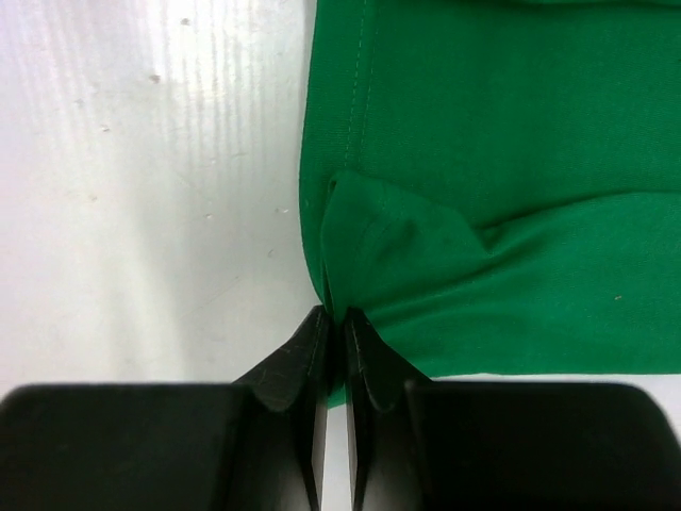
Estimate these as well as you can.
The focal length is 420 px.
- What's the as-the-crow-flies distance from the surface at column 150, row 199 to the surface at column 457, row 199, in mm? Use a full sentence.
- From the surface at column 150, row 199 to the surface at column 457, row 199 it is 110 millimetres.
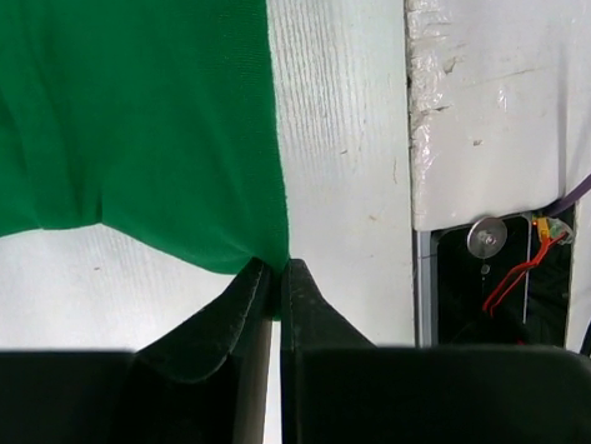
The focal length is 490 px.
- What's the as-the-crow-flies distance from the surface at column 406, row 302 to the surface at column 69, row 181, in mm? Use a full sentence.
- From the surface at column 406, row 302 to the surface at column 69, row 181 it is 225 millimetres.
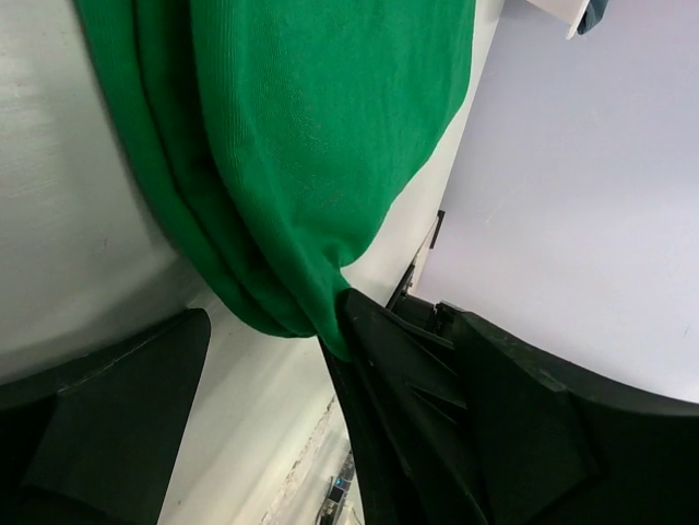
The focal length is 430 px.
- What's the as-the-crow-flies distance from the surface at column 70, row 462 to the surface at column 608, row 306, in mm? Use a full sentence.
- From the surface at column 70, row 462 to the surface at column 608, row 306 it is 1006 millimetres.
